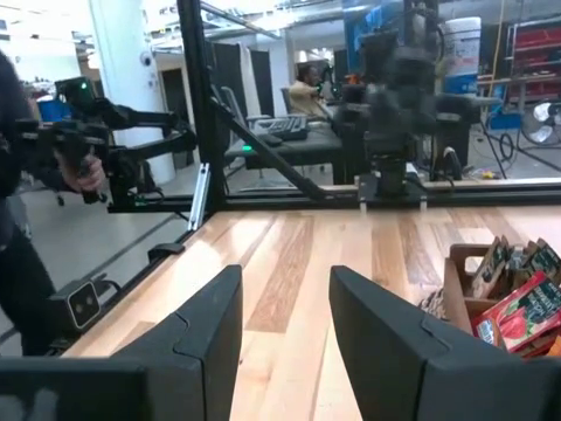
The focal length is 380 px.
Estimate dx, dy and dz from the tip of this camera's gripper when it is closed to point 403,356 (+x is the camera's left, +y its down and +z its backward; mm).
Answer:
(-20, 6, 42)

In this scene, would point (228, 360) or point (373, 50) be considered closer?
point (228, 360)

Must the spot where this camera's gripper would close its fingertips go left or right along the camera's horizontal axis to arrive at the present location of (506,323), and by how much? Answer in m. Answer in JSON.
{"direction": "right", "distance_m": 0.167}

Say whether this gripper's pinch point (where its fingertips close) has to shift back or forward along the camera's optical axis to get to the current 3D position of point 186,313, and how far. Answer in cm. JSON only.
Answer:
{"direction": "back", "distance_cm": 3.6}

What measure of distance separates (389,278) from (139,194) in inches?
25.19

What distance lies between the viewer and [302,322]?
1.361 ft

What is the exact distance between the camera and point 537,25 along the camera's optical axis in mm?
4534

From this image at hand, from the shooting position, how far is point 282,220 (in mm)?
731

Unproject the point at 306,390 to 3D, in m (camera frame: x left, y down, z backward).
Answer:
(-0.022, 0.153, -0.323)

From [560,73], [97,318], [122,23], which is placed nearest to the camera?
[97,318]

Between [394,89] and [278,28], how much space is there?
14.907ft

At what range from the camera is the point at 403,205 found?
2.398 ft

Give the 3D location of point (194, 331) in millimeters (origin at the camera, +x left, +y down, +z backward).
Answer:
(15, 22, -67)

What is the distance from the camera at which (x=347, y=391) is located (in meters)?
0.320

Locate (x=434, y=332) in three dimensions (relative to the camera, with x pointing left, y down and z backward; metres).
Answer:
(-0.027, 0.022, -0.069)

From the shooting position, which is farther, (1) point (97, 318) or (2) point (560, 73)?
(2) point (560, 73)

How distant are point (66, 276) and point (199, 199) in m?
2.286

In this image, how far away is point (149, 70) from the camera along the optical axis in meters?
4.139

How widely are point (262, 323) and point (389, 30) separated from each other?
47.9 centimetres

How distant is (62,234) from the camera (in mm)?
3409

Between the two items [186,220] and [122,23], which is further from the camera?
[122,23]

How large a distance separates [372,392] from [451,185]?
30.09 inches

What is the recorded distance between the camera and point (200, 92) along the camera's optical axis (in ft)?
2.448

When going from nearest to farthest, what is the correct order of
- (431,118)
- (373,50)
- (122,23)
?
(431,118) < (373,50) < (122,23)

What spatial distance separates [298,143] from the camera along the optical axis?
3.841ft

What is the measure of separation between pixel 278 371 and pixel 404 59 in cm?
46.1

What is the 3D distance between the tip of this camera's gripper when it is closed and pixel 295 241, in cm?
52.0
